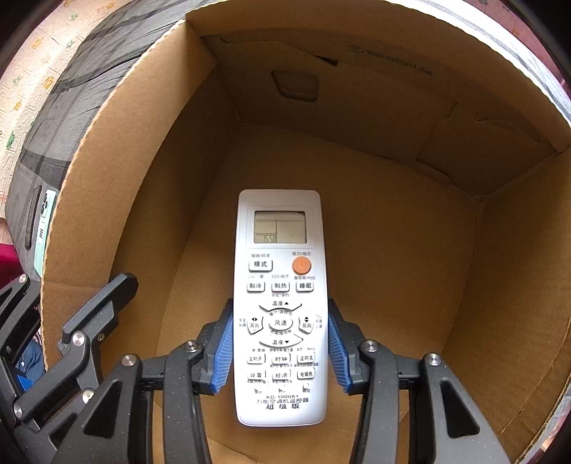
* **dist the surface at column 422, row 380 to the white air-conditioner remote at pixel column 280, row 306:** 71 mm
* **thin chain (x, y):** Not found
